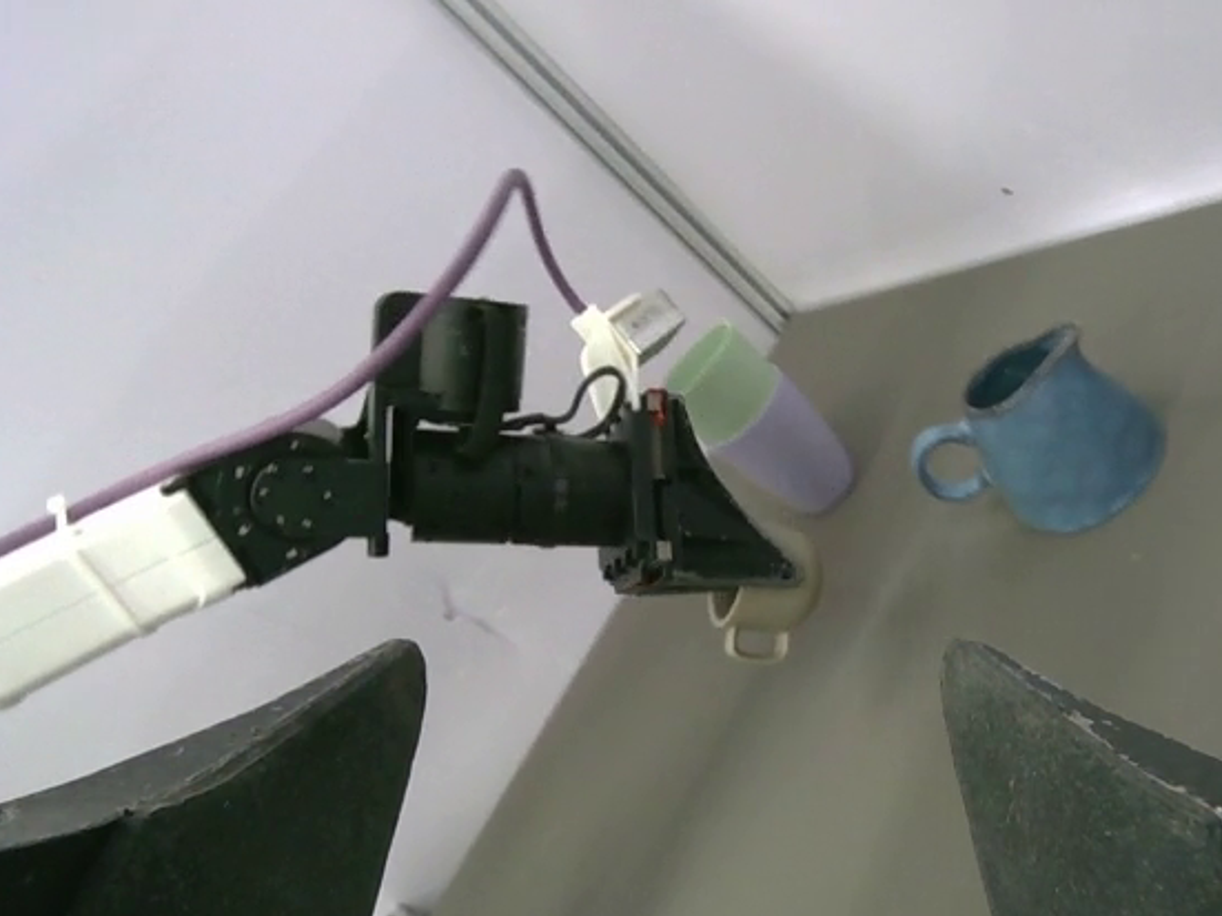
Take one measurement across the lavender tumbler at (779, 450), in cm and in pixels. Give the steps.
Physical size: about 15.9 cm
Opposite edges: (684, 355), (833, 504)
Size in the image = sqrt((833 - 684)^2 + (504 - 355)^2) = 211 px
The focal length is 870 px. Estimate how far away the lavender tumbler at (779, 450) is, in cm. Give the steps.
Distance from the camera = focal length * physical size / size in the image = 870 * 15.9 / 211 = 65.6 cm
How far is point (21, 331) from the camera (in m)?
0.654
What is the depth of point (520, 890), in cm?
68.6
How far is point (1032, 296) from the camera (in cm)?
64.3
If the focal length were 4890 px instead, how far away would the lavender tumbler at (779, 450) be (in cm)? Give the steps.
Distance from the camera = focal length * physical size / size in the image = 4890 * 15.9 / 211 = 368.5 cm
